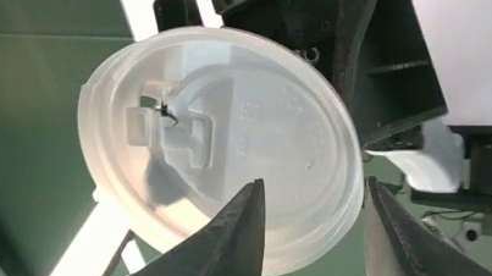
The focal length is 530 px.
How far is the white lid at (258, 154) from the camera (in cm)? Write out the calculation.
Physical size ≈ 9.0 cm
Edges: (79, 111), (361, 180)
Size in the image = √((361 - 79)² + (180 - 111)²) = 290 px
Depth = focal length · physical size / size in the image = 530 · 9.0 / 290 = 16.4 cm
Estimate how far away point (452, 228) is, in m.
1.008
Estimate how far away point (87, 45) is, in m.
1.189
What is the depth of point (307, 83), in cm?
15.8
